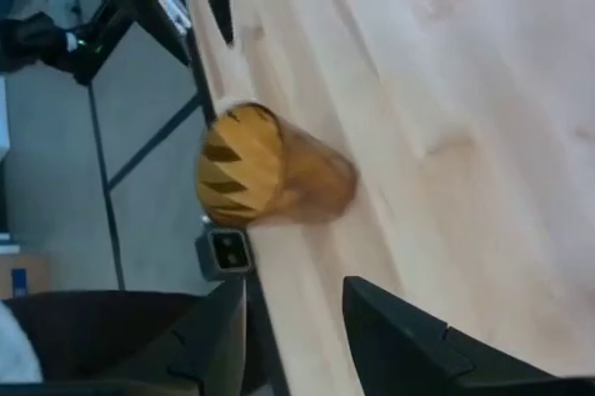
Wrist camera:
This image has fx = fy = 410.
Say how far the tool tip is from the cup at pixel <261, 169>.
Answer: I estimate 19.0 centimeters.
